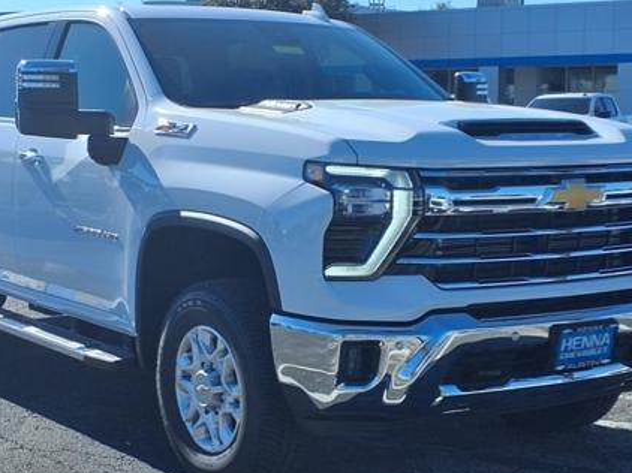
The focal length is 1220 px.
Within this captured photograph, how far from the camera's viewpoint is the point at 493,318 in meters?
4.81

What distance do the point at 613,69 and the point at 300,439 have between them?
134 ft

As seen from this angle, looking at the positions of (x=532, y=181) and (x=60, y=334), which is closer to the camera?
(x=532, y=181)

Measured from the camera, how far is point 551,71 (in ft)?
149

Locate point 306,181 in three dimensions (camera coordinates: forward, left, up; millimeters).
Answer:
(4733, 38, 212)

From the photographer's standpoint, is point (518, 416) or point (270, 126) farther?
point (518, 416)

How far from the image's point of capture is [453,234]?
4.72 m

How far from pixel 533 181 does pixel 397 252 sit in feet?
2.23

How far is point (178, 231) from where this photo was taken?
18.0ft

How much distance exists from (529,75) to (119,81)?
41.2m

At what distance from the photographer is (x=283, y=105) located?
5.50m

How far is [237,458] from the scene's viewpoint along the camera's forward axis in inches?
202

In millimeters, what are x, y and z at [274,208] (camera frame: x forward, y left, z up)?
(4804, 162, 109)

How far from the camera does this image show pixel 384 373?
4.60 metres

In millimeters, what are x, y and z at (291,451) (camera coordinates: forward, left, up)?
(5138, 104, -906)

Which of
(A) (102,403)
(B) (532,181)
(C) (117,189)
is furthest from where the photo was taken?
(A) (102,403)

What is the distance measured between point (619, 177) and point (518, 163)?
61 centimetres

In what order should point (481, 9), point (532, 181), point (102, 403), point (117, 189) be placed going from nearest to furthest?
point (532, 181) < point (117, 189) < point (102, 403) < point (481, 9)

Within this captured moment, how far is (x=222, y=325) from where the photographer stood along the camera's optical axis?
201 inches

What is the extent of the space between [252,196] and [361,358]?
816 millimetres

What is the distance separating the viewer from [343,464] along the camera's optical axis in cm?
586

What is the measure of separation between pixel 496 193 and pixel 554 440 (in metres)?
2.03
